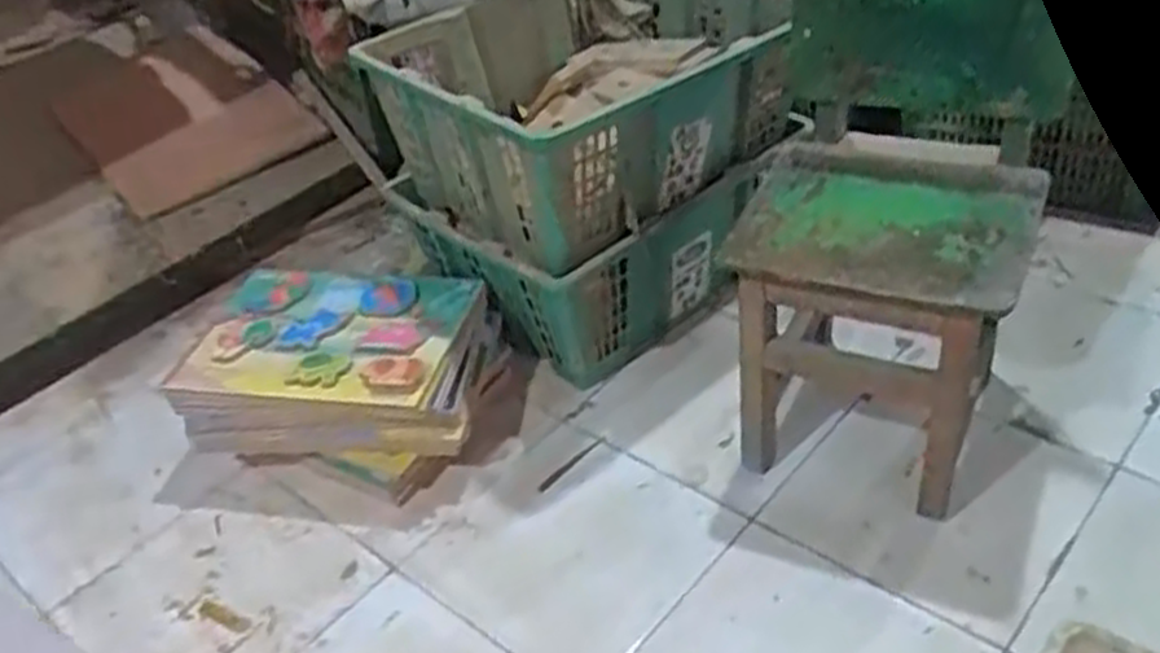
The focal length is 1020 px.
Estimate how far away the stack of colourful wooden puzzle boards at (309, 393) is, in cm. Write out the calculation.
Edge pixels: (160, 385), (483, 385)
Real size ~ 42.2 cm
Size in pixels = 483 - 160 = 323 px
Distance from the camera = focal length * real size / size in pixels = 1020 * 42.2 / 323 = 133.3 cm
